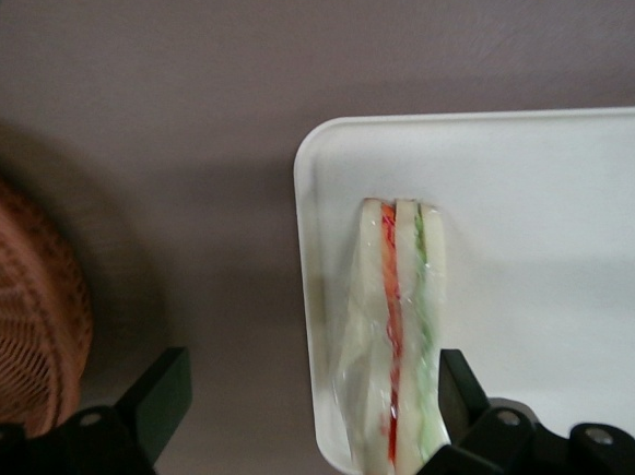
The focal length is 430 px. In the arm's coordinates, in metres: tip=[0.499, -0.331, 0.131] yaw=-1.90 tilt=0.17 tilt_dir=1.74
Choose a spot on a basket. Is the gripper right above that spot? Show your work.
Basket: at (35, 321)
Going straight down, the gripper lands at: (355, 257)
Error right in the picture: about -0.194 m
Error up in the picture: about -0.033 m
Picture right, in the arm's axes = (cos(yaw), sin(yaw)) = (cos(-1.90), sin(-1.90)) = (-0.323, -0.946)
Picture up, in the arm's axes = (-sin(yaw), cos(yaw)) = (0.946, -0.323)
Move = error right * picture right + error up * picture up = -0.194 * (-0.323, -0.946) + (-0.033) * (0.946, -0.323) = (0.031, 0.194) m
Goal = tip + move = (0.499, -0.331) + (0.031, 0.194) = (0.530, -0.137) m
Length of the move = sqrt(0.031^2 + 0.194^2) = 0.196 m
Lined up (within 0.02 m)? 0.196 >= 0.02, so no
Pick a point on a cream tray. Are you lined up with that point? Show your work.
Cream tray: at (566, 224)
Going straight down, the gripper lands at: (355, 257)
Error right in the picture: about 0.130 m
Error up in the picture: about 0.022 m
Picture right, in the arm's axes = (cos(yaw), sin(yaw)) = (cos(-1.90), sin(-1.90)) = (-0.323, -0.946)
Picture up, in the arm's axes = (-sin(yaw), cos(yaw)) = (0.946, -0.323)
Move = error right * picture right + error up * picture up = 0.130 * (-0.323, -0.946) + 0.022 * (0.946, -0.323) = (-0.021, -0.130) m
Goal = tip + move = (0.499, -0.331) + (-0.021, -0.130) = (0.478, -0.461) m
Length of the move = sqrt((-0.021)^2 + (-0.130)^2) = 0.132 m
Lined up (within 0.02 m)? 0.132 >= 0.02, so no
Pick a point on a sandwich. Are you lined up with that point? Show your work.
Sandwich: at (396, 333)
Going straight down, the gripper lands at: (355, 257)
Error right in the picture: about 0.028 m
Error up in the picture: about -0.038 m
Picture right, in the arm's axes = (cos(yaw), sin(yaw)) = (cos(-1.90), sin(-1.90)) = (-0.323, -0.946)
Picture up, in the arm's axes = (-sin(yaw), cos(yaw)) = (0.946, -0.323)
Move = error right * picture right + error up * picture up = 0.028 * (-0.323, -0.946) + (-0.038) * (0.946, -0.323) = (-0.045, -0.014) m
Goal = tip + move = (0.499, -0.331) + (-0.045, -0.014) = (0.454, -0.345) m
Length of the move = sqrt((-0.045)^2 + (-0.014)^2) = 0.047 m
Lined up (within 0.02 m)? 0.047 >= 0.02, so no
